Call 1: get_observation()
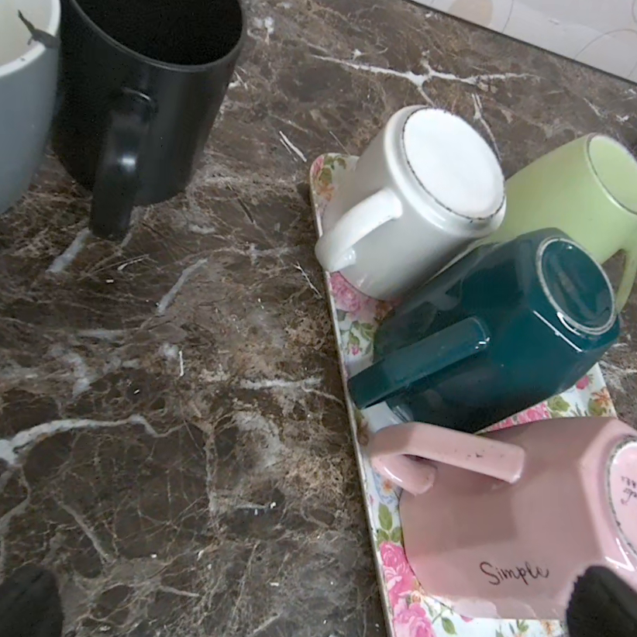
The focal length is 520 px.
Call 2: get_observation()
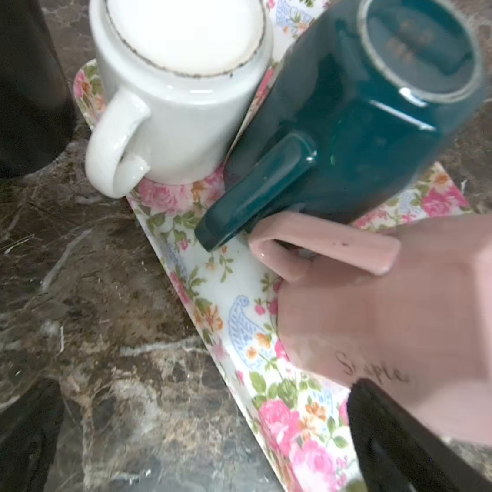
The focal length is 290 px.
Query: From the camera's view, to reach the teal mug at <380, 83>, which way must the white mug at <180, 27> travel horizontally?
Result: right
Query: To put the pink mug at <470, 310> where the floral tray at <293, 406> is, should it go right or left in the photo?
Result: left
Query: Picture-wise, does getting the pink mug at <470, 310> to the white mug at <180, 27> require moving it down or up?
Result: up
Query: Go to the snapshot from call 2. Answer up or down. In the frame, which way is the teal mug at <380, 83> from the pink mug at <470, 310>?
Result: up
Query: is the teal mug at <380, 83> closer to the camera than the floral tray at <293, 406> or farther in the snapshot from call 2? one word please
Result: closer
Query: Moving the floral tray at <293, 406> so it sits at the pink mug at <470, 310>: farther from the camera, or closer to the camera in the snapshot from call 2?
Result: closer
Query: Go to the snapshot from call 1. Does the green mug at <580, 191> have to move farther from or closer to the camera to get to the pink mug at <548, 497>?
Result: closer
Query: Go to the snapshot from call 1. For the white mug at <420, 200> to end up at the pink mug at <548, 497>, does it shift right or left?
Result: right
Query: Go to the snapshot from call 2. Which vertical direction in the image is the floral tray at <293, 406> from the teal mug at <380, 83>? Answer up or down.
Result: down
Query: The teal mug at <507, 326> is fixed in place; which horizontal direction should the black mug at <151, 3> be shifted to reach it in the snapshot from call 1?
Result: right
